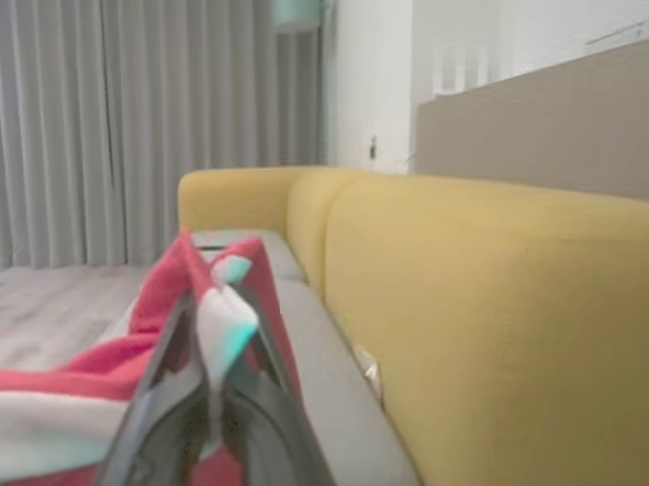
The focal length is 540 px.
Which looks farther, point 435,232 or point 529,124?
point 529,124

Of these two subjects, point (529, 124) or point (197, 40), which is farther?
point (197, 40)

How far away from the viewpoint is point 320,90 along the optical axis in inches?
148.83

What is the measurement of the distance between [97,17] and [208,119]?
1.004 meters

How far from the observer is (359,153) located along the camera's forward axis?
270.9 cm

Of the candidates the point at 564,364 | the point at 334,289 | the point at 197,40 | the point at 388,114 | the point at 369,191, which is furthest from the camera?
the point at 197,40

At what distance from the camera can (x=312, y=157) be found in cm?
383.0

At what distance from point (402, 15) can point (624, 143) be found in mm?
1231

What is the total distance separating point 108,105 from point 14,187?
0.884 metres

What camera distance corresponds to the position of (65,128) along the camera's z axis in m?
3.504

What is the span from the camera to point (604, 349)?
0.608m

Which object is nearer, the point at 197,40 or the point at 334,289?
the point at 334,289

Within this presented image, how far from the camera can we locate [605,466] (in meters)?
0.629

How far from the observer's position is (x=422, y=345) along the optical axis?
2.585ft

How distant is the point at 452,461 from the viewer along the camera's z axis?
682 mm

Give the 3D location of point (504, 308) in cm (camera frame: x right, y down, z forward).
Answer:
(18.5, 7.1, 62.0)

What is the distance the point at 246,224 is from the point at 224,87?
1.258m

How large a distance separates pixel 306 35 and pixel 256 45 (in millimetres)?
342

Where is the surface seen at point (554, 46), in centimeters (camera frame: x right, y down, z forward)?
(60.0, -52.5, 161.0)

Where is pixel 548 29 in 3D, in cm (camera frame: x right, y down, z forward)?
(59.4, -58.1, 163.0)

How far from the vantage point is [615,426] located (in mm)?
622

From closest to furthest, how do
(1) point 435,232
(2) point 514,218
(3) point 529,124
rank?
1. (2) point 514,218
2. (1) point 435,232
3. (3) point 529,124

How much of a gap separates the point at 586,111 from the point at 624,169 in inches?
5.37
